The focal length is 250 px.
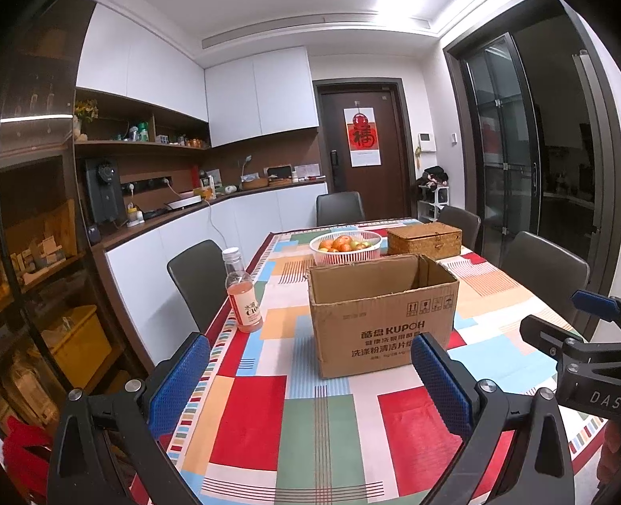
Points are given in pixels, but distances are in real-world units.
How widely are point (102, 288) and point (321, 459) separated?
3.457 ft

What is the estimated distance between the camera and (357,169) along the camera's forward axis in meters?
2.56

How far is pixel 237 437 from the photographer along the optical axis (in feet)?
0.89

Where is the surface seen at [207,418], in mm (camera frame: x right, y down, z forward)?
(-168, 265, 302)

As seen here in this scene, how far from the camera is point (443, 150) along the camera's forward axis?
6.860 ft

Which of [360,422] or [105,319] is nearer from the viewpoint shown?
[360,422]

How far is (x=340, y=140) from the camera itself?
8.052 feet

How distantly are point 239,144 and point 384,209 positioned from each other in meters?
1.74

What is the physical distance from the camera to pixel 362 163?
2535mm

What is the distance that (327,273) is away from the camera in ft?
1.52

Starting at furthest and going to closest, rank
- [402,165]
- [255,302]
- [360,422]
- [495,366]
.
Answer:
[402,165], [255,302], [495,366], [360,422]

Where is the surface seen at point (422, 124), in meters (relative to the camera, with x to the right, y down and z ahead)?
(1.215, -1.405, 2.197)

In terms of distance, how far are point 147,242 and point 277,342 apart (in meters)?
0.89

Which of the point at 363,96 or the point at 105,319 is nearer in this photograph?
the point at 105,319

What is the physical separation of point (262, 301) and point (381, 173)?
2354mm

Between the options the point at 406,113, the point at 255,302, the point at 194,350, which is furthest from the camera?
the point at 406,113

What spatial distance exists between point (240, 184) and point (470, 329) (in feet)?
7.88

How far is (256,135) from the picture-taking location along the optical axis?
2007 millimetres

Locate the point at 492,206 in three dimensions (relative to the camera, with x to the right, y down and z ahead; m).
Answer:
(1.534, -0.412, 1.616)

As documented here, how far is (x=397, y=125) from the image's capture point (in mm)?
2368

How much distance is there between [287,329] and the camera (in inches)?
20.99

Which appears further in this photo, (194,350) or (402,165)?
(402,165)

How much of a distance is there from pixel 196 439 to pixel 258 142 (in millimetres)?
2490
